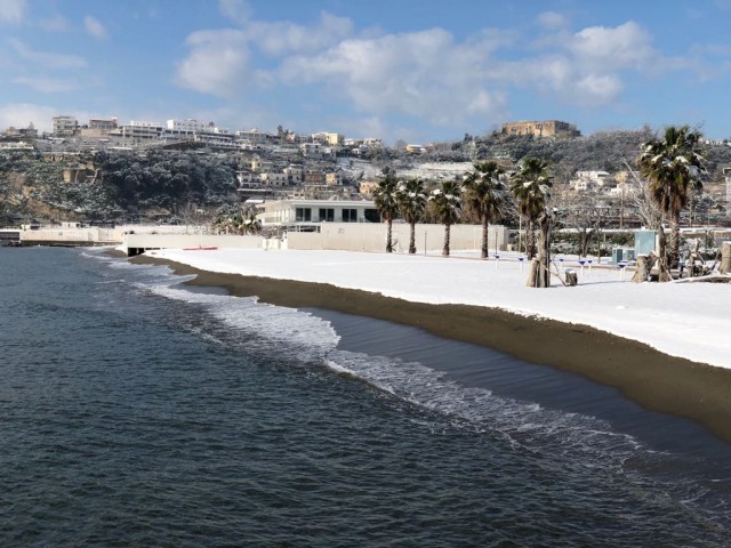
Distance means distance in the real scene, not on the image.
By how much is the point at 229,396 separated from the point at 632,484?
1023 cm

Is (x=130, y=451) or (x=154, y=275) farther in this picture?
(x=154, y=275)

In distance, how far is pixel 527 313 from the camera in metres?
26.0

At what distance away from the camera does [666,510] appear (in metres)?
10.5

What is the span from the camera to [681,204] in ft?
137

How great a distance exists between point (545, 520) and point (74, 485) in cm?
757

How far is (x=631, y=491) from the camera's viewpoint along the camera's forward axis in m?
11.4

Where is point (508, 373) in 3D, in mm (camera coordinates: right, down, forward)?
(3920, 2733, 19859)

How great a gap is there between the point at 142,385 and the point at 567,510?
42.6 feet

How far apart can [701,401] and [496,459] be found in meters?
5.23

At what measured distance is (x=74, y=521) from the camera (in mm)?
10609

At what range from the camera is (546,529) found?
1006cm

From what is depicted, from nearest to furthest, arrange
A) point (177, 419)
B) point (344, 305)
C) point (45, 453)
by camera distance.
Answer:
point (45, 453)
point (177, 419)
point (344, 305)

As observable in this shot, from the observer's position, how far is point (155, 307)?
3947 cm

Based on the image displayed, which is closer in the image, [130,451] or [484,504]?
[484,504]

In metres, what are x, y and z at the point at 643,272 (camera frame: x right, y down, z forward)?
(14.13, -0.09, 36.91)

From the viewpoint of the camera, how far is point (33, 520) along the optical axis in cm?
1063

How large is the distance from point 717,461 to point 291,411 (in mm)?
8824

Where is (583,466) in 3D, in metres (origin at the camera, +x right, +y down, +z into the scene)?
(3.77, 3.34, 12.59)

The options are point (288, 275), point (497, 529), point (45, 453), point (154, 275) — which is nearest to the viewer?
point (497, 529)

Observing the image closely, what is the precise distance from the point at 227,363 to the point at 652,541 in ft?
50.5

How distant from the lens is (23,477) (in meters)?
12.4

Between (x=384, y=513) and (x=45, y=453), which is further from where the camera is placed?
(x=45, y=453)
